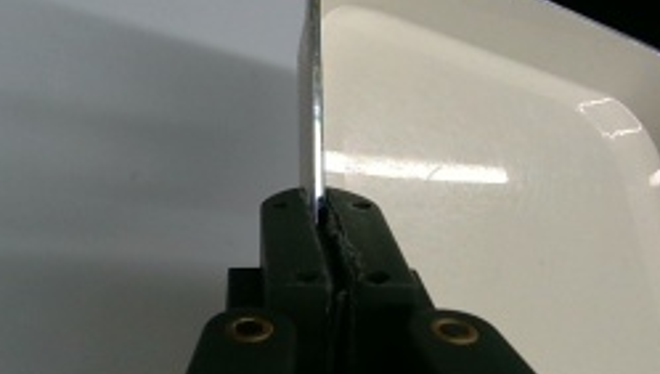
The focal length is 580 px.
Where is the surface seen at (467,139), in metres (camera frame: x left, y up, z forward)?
(-0.039, 0.014, 0.172)

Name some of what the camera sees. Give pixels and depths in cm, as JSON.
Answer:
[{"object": "dish", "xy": [523, 213], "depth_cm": 17.2}]

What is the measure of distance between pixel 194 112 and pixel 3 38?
3.09 inches

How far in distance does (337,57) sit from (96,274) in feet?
0.360

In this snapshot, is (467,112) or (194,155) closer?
(467,112)

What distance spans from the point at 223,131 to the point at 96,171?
6.3 cm

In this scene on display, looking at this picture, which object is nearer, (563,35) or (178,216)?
(563,35)

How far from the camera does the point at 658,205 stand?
201 millimetres

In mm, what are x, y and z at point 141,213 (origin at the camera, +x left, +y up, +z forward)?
(70, -10, 209)

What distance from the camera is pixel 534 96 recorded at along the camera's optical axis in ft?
0.632

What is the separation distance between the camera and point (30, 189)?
186 mm

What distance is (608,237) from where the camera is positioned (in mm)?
186

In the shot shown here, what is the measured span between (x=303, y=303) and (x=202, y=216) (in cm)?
15.8

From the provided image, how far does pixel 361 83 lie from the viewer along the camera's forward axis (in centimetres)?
15.6

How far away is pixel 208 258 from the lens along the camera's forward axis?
0.718 feet

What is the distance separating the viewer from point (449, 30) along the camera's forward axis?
178 millimetres

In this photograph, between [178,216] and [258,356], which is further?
[178,216]

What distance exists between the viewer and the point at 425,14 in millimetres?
171
